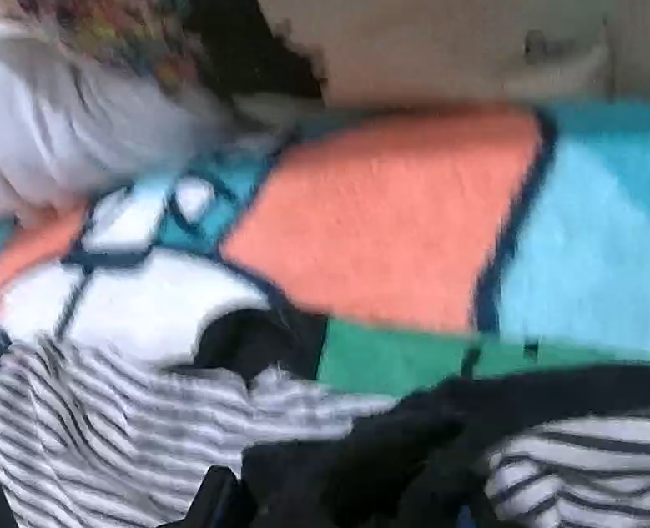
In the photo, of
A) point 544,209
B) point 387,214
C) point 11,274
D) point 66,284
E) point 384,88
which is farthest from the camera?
point 11,274

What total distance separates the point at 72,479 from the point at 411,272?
0.130 metres

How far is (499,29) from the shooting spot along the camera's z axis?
188mm

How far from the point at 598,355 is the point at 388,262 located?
80 millimetres

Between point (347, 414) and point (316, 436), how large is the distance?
0.39 inches

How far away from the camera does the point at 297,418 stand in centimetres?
13.3

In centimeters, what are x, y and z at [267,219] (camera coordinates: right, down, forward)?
(-2.5, -2.0, 22.6)

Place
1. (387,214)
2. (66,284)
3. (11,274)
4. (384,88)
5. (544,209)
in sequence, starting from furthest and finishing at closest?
(11,274), (66,284), (384,88), (387,214), (544,209)

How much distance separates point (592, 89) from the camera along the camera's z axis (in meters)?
0.213

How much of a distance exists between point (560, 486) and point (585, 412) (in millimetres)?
18

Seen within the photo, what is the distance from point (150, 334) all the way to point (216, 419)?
0.078m

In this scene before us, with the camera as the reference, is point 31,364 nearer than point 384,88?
Yes

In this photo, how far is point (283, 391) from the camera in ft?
0.459

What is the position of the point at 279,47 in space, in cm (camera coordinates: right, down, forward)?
(-2.0, -9.3, 20.5)

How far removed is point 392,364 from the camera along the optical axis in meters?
0.133

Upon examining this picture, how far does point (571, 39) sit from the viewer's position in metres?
0.196

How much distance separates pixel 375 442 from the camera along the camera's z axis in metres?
0.108

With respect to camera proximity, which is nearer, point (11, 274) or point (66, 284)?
point (66, 284)

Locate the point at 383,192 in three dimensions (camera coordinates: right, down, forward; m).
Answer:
(0.023, -0.029, 0.205)

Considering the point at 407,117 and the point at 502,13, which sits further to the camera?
the point at 407,117

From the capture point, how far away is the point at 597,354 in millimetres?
118

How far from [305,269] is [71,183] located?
0.222 m

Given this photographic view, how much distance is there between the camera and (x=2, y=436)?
0.498 ft
